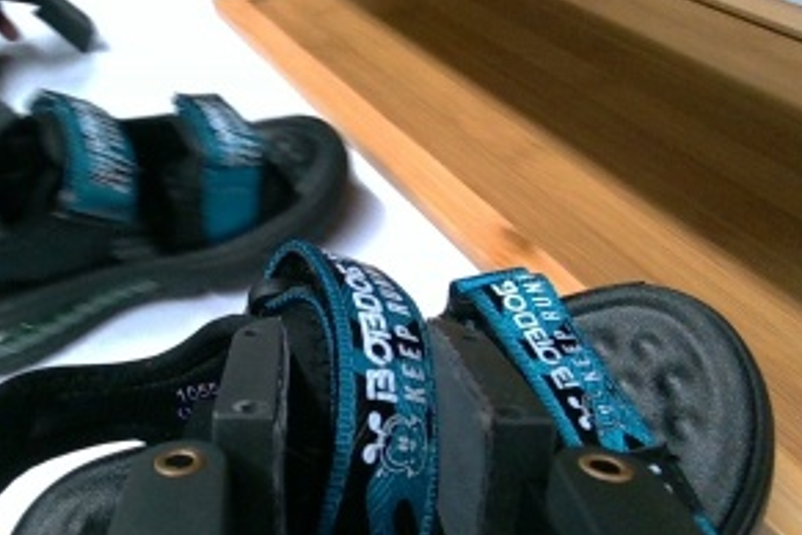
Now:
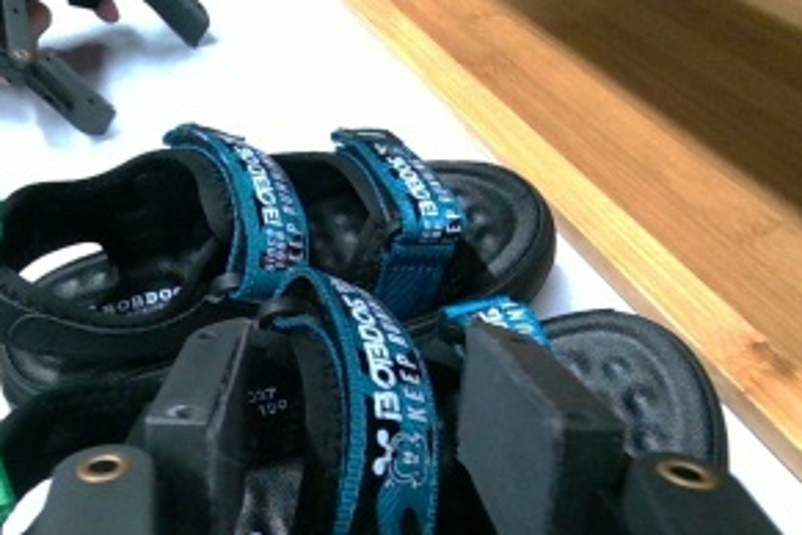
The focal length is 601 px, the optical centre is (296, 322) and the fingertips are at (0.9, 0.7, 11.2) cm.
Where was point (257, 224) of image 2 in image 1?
[82, 150]
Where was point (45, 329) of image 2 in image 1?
out of view
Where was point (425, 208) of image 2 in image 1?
[227, 138]
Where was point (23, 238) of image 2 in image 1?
out of view
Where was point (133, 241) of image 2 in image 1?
[18, 198]
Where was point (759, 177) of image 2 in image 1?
[528, 115]
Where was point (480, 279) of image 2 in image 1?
[292, 199]
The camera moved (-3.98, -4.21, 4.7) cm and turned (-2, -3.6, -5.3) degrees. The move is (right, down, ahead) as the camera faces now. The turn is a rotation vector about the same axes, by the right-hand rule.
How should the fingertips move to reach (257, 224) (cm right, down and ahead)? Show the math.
Same point in image 1: (82, 150)
Lens distortion: small
With the camera's turn undone = (82, 150) rotated by (2, 3.6, 5.3) degrees = (139, 113)
Shift in x = 139 - 257 = -118 px
Pixels from centre = 139 - 296 = -157 px
Depth = (focal length * move right - pixels from centre * move ahead) / shift = (601 * (-3.98) - (-157) * 4.7) / (-118) = (-2391.98 - (-737.9)) / (-118) = -1654.08 / (-118) = 14.0 cm
Right of the camera = (x - centre x) * depth / focal length = (257 - 296) * 14.0 / 601 = -0.9 cm
Down from the camera = (y - centre y) * depth / focal length = (224 - 322) * 14.0 / 601 = -2.3 cm
Offset = (right, down, depth) - fingertips = (-0.9, -2.3, 14.0) - (0.9, 0.7, 11.2) = (-1.8, -3.0, 2.8) cm
Between the fingers? no
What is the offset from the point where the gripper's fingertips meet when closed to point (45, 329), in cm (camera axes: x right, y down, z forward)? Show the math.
Same point in image 1: out of view, so can't triangulate
Depth ≈ 15.1 cm
Right of the camera = (x - centre x) * depth / focal length = (45 - 296) * 15.1 / 601 = -6.3 cm
Down from the camera = (y - centre y) * depth / focal length = (329 - 322) * 15.1 / 601 = 0.2 cm
Offset = (right, down, depth) - fingertips = (-6.3, 0.2, 15.1) - (0.9, 0.7, 11.2) = (-7.2, -0.5, 3.9) cm
Between the fingers? no
